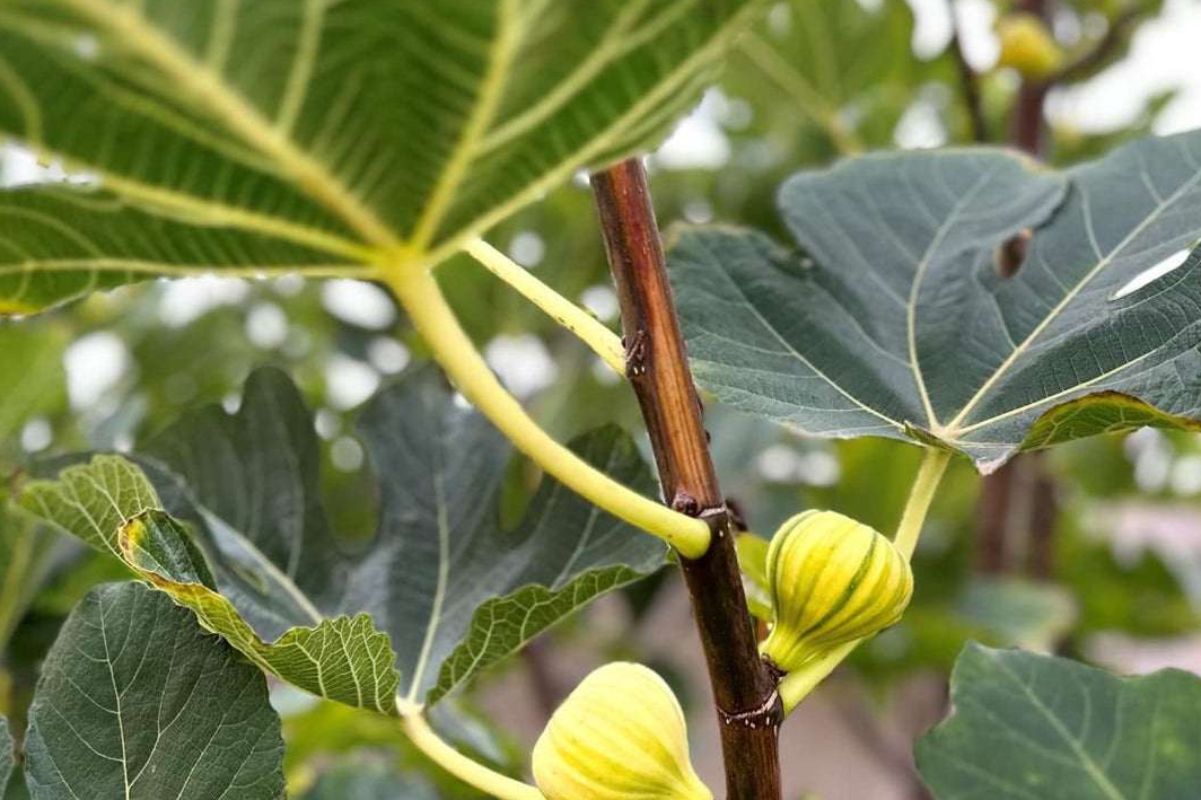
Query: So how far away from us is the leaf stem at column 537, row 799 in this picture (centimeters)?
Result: Approx. 43.7 centimeters
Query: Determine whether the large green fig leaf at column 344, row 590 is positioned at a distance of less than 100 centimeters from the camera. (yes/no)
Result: Yes
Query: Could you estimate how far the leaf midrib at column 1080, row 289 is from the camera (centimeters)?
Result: Approx. 50.7 centimeters
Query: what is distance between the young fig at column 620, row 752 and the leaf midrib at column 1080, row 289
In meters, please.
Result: Approx. 0.179 meters
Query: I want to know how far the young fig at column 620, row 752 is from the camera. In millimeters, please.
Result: Approx. 413 millimeters
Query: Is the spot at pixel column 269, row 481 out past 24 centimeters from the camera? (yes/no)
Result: Yes
